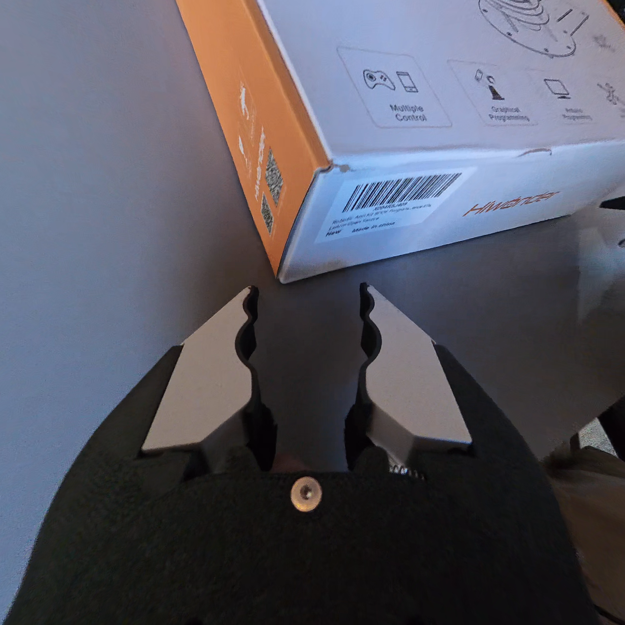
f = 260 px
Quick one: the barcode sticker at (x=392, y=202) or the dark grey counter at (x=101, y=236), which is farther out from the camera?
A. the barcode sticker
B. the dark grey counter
B
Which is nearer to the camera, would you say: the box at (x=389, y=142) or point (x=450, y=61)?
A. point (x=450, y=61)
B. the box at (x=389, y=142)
B
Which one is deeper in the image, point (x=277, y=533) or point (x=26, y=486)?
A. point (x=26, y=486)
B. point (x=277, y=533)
A
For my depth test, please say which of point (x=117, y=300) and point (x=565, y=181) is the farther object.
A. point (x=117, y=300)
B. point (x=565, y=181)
B
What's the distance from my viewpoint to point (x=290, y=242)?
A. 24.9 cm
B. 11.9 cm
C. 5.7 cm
B
